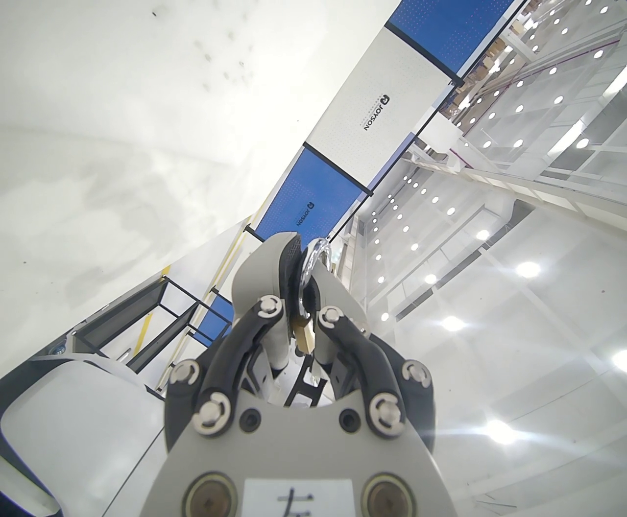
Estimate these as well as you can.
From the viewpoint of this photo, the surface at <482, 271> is 27 ft away.
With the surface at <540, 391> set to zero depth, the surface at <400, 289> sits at 16 ft.
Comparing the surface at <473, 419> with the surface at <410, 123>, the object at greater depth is the surface at <473, 419>.
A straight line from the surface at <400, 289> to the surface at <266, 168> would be 35 ft long.
